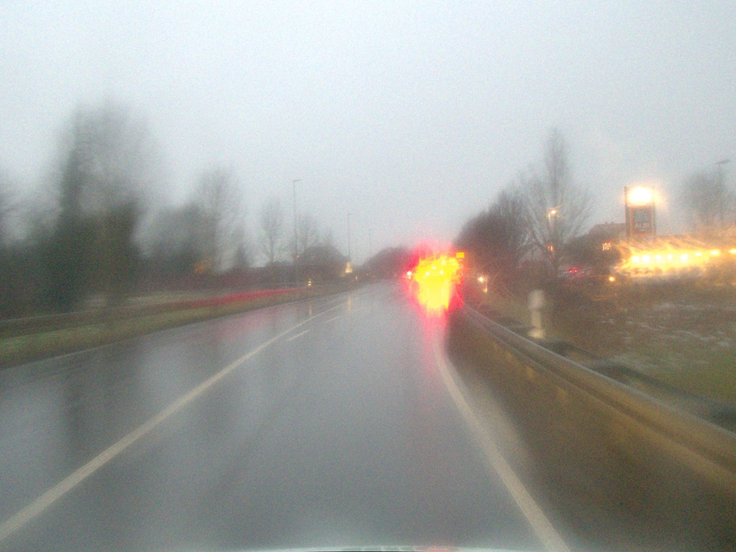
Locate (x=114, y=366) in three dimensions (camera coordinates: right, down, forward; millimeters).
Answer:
(-8888, 3022, 25998)

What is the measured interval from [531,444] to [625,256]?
71694mm

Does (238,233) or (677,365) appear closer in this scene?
(677,365)

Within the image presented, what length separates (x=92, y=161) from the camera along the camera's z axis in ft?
81.2

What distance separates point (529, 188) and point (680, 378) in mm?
12048

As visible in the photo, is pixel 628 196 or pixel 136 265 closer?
pixel 136 265

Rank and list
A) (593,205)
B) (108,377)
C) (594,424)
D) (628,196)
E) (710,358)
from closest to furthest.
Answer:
(594,424)
(710,358)
(593,205)
(108,377)
(628,196)

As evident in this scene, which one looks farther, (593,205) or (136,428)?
(593,205)

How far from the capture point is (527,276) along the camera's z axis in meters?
8.38

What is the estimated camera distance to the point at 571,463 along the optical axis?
635cm

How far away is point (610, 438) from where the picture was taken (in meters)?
7.24

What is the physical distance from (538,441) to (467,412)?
130cm

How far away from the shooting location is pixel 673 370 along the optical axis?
49.1 ft

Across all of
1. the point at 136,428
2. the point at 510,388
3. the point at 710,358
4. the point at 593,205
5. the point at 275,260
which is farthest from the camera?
the point at 275,260

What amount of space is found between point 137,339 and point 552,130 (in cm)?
1485

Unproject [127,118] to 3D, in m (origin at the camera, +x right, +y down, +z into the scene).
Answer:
(-8.29, -5.16, 25.46)

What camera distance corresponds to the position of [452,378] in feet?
34.7

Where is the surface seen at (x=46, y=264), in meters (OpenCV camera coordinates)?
(-25.55, -0.85, 58.90)

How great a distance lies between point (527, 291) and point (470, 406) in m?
1.41

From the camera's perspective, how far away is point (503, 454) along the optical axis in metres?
6.39

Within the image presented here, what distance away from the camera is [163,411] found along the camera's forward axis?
25.2 feet

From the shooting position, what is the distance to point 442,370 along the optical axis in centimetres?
1150

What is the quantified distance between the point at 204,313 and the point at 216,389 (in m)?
19.4
